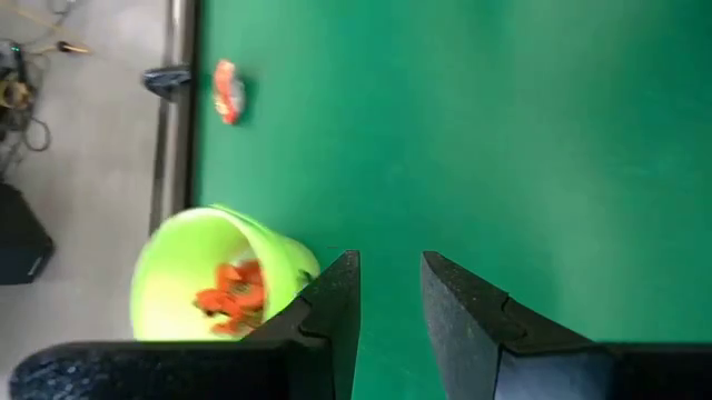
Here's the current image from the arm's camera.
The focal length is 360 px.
Q: Is a lime basket in the frame?
A: Yes.
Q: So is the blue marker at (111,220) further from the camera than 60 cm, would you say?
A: The camera can't see the blue marker from here.
Q: How far away does the spot at (298,47) sit from the point where this was shot, in cm? Reply in plain English.
A: 42.6 cm.
Q: What's the camera depth reading for the spot at (512,329), in cm? Reply in plain English.
A: It's roughly 6.2 cm from the lens.
